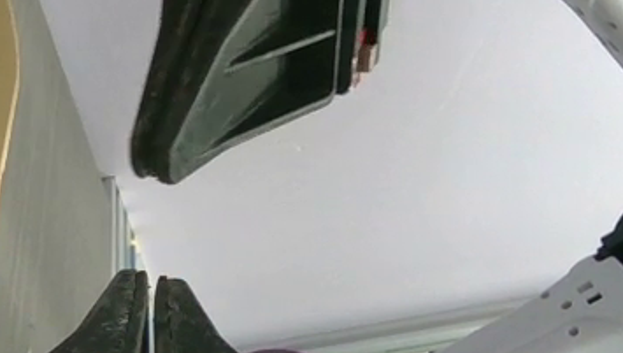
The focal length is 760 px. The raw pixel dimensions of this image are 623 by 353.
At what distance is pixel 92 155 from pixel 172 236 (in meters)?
0.141

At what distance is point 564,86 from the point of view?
0.705 meters

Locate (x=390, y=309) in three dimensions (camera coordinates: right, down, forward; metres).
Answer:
(0.082, 0.147, 0.866)

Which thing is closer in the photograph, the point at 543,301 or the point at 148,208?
the point at 543,301

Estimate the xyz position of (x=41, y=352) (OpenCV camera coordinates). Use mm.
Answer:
(-135, 89, 363)

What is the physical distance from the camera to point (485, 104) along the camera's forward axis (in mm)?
702

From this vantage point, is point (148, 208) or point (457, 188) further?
point (457, 188)

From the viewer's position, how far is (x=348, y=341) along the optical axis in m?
0.879

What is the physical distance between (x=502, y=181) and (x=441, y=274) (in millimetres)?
130

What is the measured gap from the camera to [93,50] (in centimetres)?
57.1

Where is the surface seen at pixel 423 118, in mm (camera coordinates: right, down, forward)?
(94, -50, 698)

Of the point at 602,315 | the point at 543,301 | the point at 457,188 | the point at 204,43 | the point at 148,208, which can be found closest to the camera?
the point at 204,43

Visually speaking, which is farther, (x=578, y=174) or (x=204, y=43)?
(x=578, y=174)

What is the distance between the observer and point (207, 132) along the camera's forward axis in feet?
0.686

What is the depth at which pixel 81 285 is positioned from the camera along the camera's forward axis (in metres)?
0.479

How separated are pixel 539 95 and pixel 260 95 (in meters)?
0.524

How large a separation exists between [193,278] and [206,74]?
61.1 cm

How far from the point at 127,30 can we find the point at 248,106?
1.228 ft

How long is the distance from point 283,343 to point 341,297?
93 mm

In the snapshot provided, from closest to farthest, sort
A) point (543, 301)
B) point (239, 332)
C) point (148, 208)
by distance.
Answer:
1. point (543, 301)
2. point (148, 208)
3. point (239, 332)

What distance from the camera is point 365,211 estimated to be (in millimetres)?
764

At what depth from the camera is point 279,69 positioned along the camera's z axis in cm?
23.4

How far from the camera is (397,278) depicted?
83.5cm
